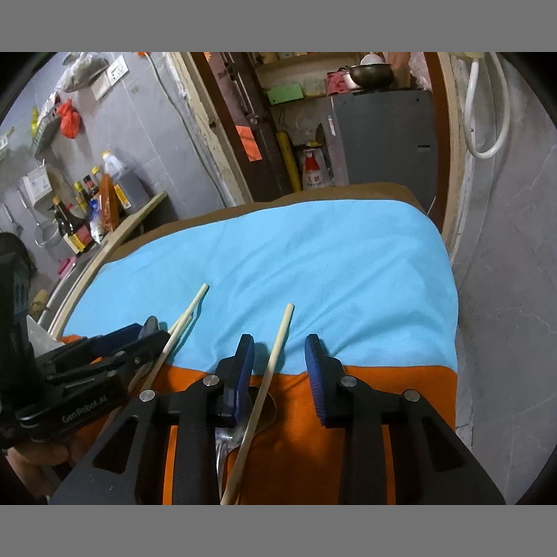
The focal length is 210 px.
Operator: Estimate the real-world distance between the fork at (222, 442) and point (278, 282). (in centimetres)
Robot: Just about 12 cm.
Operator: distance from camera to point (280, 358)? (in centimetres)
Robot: Looks like 13 cm.
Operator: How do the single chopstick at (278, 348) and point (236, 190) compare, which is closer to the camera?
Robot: That would be the single chopstick at (278, 348).
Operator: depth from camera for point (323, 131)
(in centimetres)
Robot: Close to 110 cm.
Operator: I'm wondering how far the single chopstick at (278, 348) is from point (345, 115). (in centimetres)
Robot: About 89 cm, straight-line.
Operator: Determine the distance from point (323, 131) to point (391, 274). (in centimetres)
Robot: About 140 cm, straight-line.
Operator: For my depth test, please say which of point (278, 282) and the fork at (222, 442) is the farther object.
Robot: I'd go with point (278, 282).
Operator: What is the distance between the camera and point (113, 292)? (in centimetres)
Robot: 22 cm, roughly.
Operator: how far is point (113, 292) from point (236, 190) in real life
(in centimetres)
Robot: Approximately 50 cm.
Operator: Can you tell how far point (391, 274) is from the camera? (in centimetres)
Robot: Maybe 13 cm.
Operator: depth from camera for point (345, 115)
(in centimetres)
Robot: That's 61 cm.
